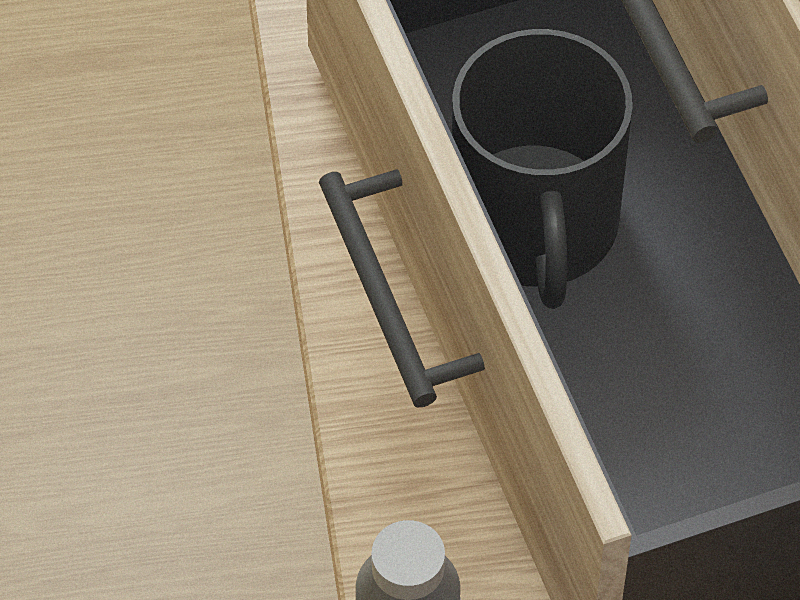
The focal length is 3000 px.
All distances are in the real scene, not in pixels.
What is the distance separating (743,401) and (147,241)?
1.140m

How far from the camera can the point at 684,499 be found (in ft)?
4.413

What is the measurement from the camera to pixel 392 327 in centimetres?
131.2

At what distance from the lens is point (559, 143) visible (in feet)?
4.716

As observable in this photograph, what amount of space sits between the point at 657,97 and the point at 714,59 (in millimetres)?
205

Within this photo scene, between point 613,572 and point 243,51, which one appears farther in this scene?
point 243,51

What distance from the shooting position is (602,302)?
1.400 m

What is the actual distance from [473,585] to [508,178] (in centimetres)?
18.2

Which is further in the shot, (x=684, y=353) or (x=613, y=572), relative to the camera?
(x=684, y=353)

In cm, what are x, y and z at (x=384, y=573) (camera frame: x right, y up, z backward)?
(-0.6, -11.1, -122.0)

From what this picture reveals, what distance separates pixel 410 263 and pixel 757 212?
17.0 centimetres

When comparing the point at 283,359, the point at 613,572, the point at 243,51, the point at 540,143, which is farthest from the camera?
the point at 243,51

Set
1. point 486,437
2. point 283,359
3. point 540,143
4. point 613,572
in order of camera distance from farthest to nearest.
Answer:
1. point 283,359
2. point 540,143
3. point 486,437
4. point 613,572

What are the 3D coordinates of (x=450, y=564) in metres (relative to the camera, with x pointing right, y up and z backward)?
(0.021, -0.111, -1.253)

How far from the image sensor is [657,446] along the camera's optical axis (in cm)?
136.0

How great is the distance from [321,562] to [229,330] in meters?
0.222

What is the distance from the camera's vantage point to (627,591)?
124.1 cm

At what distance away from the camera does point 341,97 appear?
56.58 inches

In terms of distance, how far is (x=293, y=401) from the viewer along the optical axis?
7.770 ft

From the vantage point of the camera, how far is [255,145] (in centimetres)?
249.9

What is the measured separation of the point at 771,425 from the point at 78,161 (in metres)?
1.219

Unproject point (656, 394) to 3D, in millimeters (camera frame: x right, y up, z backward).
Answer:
(118, -43, -1374)

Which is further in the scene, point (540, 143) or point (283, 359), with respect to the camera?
point (283, 359)
